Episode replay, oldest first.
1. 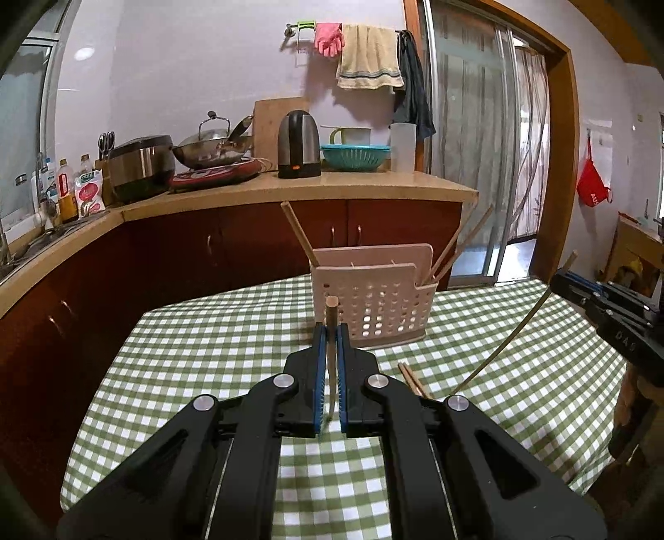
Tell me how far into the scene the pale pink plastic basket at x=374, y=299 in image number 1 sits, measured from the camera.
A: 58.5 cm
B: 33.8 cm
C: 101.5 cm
B
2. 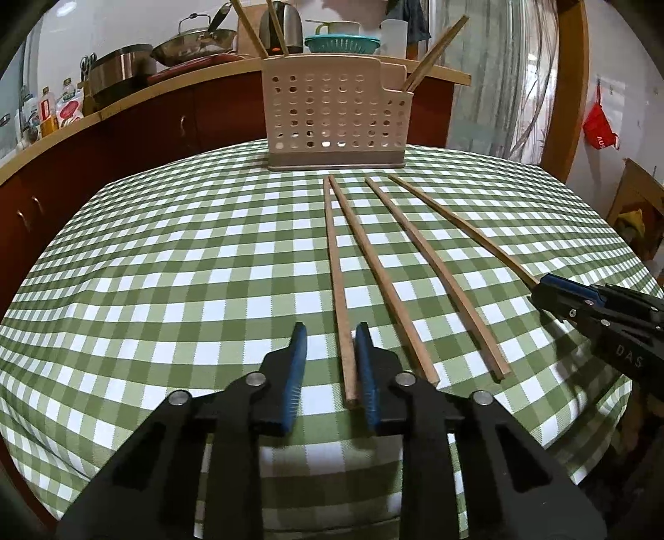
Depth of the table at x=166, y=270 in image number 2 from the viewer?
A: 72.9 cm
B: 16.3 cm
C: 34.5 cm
B
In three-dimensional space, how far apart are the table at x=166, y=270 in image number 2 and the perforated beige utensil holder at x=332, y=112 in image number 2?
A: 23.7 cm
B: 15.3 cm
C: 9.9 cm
A
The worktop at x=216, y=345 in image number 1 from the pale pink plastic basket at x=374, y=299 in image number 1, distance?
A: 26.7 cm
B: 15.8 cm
A
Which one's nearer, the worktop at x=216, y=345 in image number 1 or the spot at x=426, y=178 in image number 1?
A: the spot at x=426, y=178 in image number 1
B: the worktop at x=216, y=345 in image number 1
B
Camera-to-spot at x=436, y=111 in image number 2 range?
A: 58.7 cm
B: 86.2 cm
A
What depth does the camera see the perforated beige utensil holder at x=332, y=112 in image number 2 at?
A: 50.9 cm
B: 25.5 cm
B
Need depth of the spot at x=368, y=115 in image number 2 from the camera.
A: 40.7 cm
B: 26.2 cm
B
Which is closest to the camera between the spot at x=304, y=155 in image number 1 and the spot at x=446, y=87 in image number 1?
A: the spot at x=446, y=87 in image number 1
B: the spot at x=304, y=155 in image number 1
B
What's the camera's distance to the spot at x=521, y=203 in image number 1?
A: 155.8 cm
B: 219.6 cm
A
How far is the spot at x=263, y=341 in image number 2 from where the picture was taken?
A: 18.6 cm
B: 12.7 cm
B
